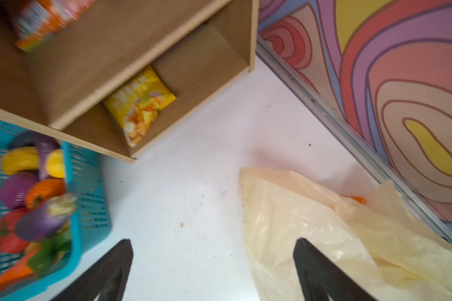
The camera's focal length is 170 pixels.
| the carrot at (x=20, y=272) L-R distance from jaws | Left 29.4 cm. |
| tip-to-yellow packet offset | Left 15.1 cm, up 1.2 cm, forward 28.4 cm. |
| the teal basket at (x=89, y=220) camera distance | 27.9 cm. |
| the eggplant at (x=40, y=223) distance from fingertips | 26.7 cm. |
| gripper line to the carrot at (x=20, y=272), vertical (wrist cam) | Down 18.7 cm. |
